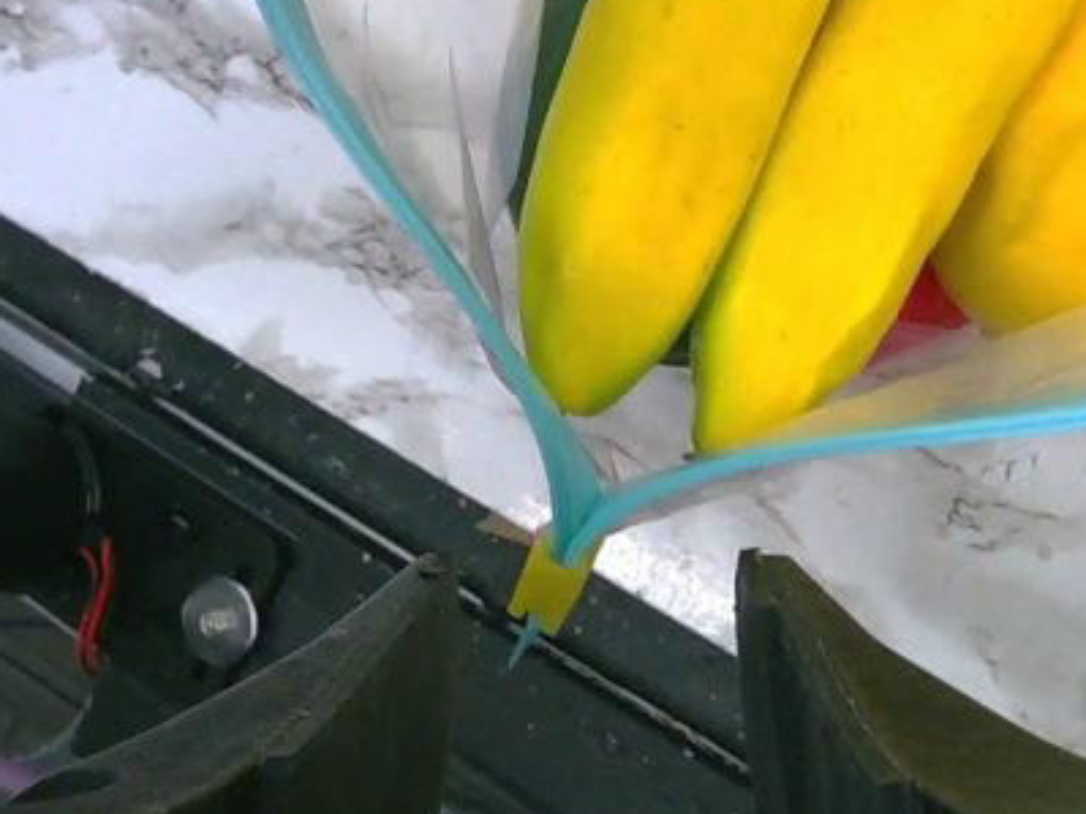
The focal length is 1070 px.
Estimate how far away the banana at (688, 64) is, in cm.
15.6
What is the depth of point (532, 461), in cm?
33.9
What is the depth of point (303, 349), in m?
0.364
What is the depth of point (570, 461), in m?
0.157
